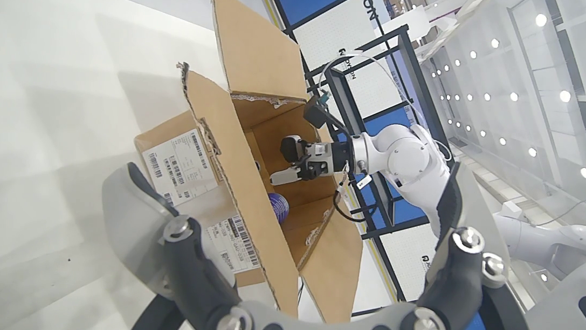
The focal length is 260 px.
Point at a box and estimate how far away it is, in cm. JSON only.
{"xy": [255, 58], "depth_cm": 36.4}
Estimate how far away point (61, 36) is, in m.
0.286
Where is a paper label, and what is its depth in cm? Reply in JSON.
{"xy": [225, 240], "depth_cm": 30.3}
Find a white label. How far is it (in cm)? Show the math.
Position in the image: (179, 167)
Edges: (167, 141), (193, 197)
Span in the image = sqrt((193 - 167)^2 + (197 - 141)^2) = 62 px
True span ≈ 7.6 cm
Depth = focal length * true span / span in the image = 260 * 7.6 / 62 = 31.9 cm
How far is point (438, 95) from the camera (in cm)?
631.6
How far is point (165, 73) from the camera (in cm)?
42.8
